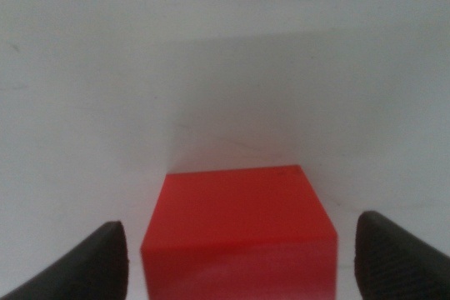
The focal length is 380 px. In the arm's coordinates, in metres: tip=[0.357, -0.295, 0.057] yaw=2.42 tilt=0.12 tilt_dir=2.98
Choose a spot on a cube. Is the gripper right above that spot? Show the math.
Cube: pixel (239, 229)
Spot straight below the gripper: (245, 248)
Gap right in the image: about -0.003 m
Gap up in the image: about 0.013 m
Image right, in the arm's axes = (cos(yaw), sin(yaw)) = (cos(2.42), sin(2.42)) = (-0.751, 0.661)
Image up, in the arm's axes = (-sin(yaw), cos(yaw)) = (-0.661, -0.751)
Move = gap right * image right + gap up * image up = -0.003 * (-0.751, 0.661) + 0.013 * (-0.661, -0.751) = (-0.006, -0.012) m
Goal = tip + move = (0.357, -0.295) + (-0.006, -0.012) = (0.351, -0.307) m
Distance to move = sqrt((-0.006)^2 + (-0.012)^2) = 0.013 m
Lined up (within 0.02 m)? 0.013 < 0.02, so yes
